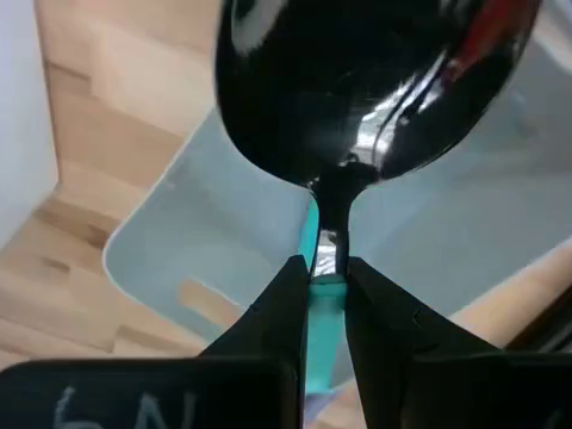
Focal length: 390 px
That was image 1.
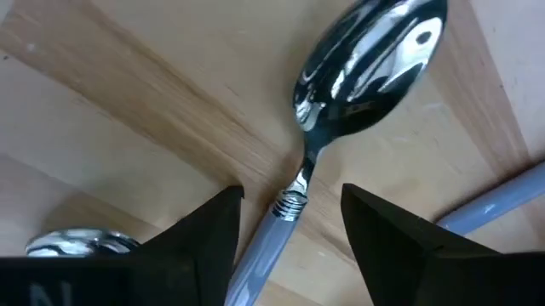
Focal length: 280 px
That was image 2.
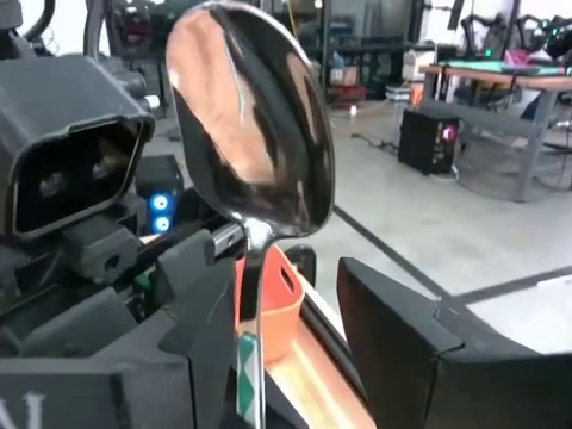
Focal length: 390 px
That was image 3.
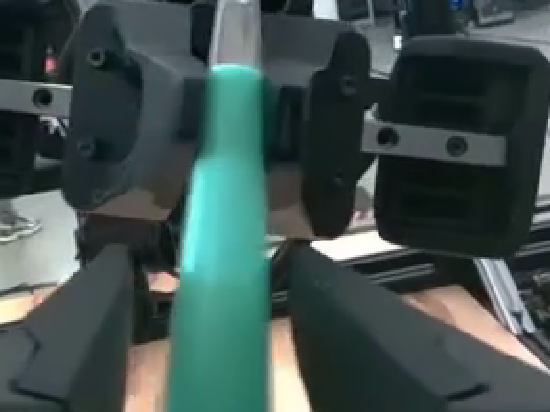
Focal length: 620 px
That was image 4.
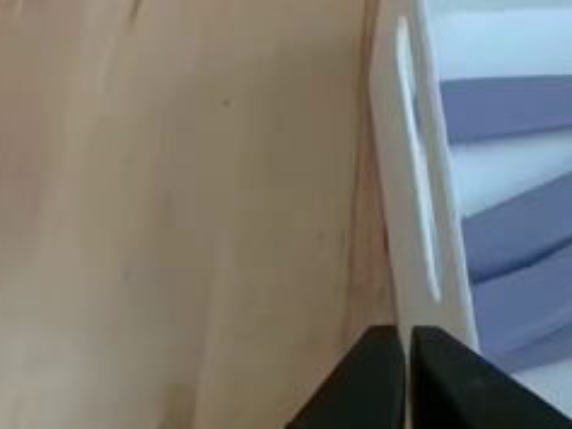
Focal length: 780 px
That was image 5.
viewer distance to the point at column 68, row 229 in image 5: 203 mm
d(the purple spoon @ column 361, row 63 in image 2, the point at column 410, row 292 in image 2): 60 mm
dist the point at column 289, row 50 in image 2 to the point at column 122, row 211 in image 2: 85 mm
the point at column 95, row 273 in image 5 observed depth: 200 mm
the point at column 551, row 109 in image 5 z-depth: 211 mm
